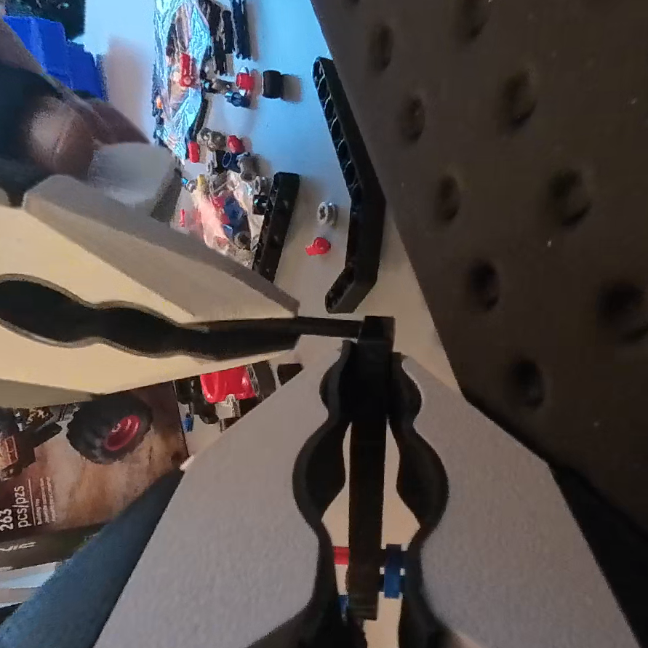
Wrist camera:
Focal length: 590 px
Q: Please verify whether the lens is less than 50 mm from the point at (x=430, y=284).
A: no
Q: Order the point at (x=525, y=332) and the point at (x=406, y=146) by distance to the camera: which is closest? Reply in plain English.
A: The point at (x=525, y=332) is closest.
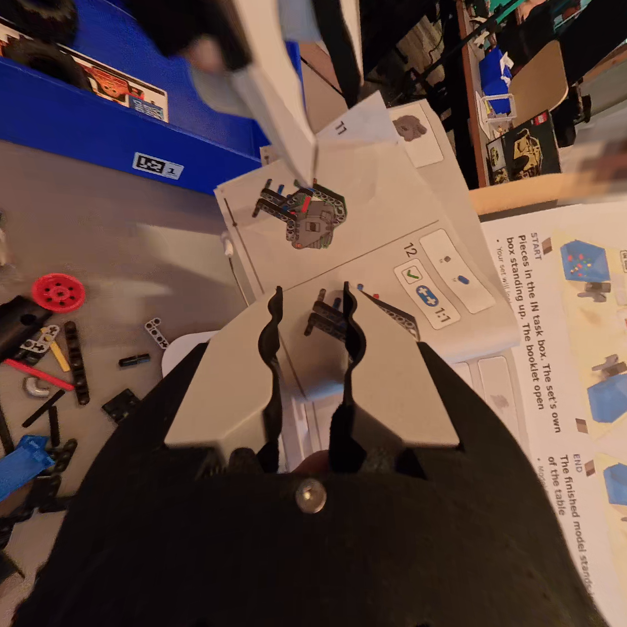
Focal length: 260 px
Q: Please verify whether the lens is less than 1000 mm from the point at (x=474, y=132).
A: no
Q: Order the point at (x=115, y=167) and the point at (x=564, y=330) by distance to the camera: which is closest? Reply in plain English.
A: The point at (x=564, y=330) is closest.
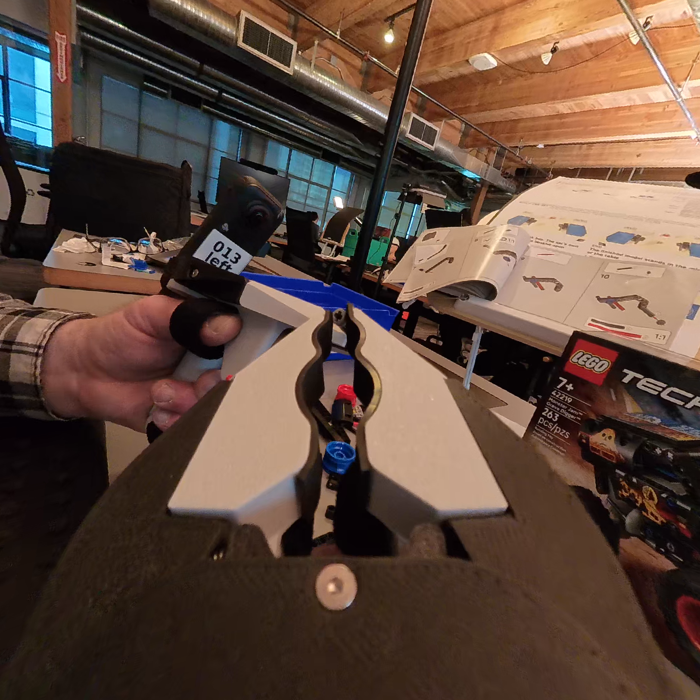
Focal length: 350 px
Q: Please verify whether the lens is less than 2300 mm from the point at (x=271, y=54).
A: no
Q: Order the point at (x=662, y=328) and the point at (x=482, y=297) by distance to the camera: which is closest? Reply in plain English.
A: The point at (x=662, y=328) is closest.
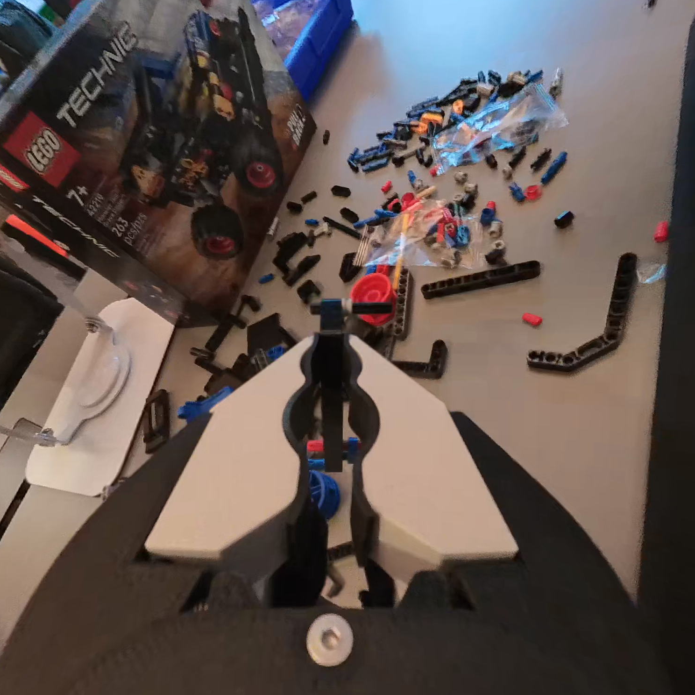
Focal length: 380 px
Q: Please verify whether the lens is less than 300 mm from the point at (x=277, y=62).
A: no
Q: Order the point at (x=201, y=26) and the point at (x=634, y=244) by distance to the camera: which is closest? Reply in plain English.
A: The point at (x=634, y=244) is closest.
